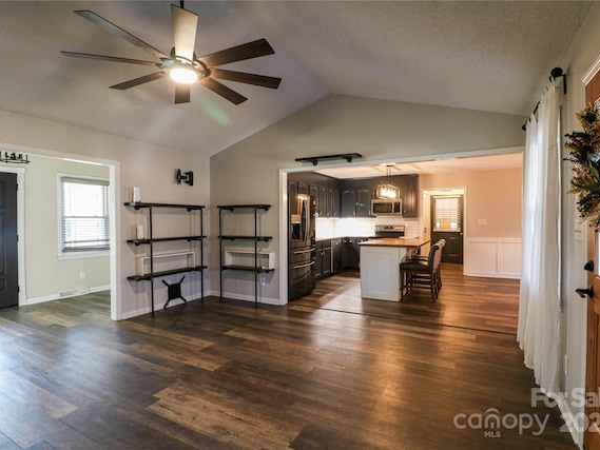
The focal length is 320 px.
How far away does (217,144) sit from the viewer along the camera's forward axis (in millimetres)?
5387

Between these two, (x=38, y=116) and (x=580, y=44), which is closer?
(x=580, y=44)

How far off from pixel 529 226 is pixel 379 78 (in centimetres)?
211

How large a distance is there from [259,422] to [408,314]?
290 centimetres

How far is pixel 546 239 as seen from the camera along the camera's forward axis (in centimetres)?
223

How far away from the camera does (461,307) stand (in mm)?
4827

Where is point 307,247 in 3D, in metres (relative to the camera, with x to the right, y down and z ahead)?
(0.13, 0.40, 5.81)

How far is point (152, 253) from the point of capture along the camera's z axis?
4741mm

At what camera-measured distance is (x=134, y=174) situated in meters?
4.59

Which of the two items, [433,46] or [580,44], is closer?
[580,44]

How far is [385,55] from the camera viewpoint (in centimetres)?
284

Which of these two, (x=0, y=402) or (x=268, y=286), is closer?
(x=0, y=402)

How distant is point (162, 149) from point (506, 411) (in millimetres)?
5138

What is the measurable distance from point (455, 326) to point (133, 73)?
182 inches

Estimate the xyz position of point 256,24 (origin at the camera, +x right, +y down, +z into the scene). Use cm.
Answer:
(-40, -184, 296)

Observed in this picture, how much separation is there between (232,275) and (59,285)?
3029 mm

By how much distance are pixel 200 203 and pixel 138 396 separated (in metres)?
3.59

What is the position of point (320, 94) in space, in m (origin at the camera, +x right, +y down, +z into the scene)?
(0.29, -1.87, 4.61)

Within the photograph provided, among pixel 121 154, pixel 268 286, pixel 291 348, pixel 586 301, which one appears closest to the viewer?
pixel 586 301

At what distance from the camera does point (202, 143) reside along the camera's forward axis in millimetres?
5221

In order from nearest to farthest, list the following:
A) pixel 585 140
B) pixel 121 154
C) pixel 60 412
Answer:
pixel 585 140 < pixel 60 412 < pixel 121 154

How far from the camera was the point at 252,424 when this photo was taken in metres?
2.15

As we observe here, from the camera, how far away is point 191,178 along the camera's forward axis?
17.5 ft
